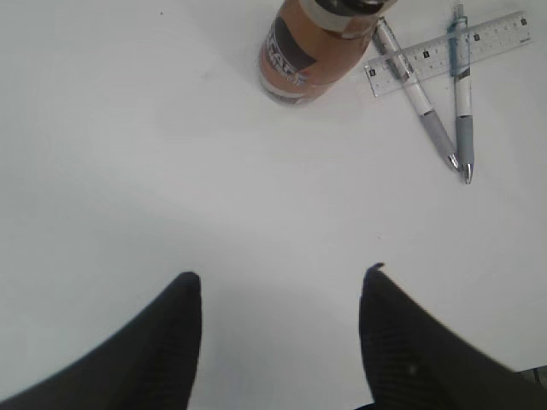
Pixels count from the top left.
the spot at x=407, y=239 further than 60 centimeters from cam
No

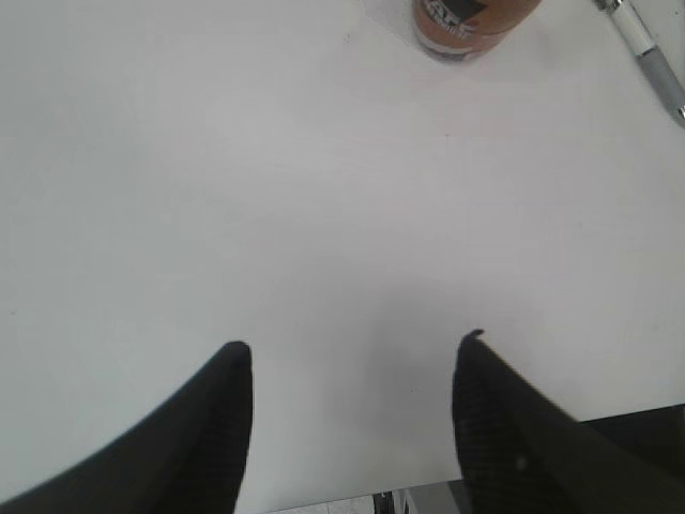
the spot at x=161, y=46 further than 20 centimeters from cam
Yes

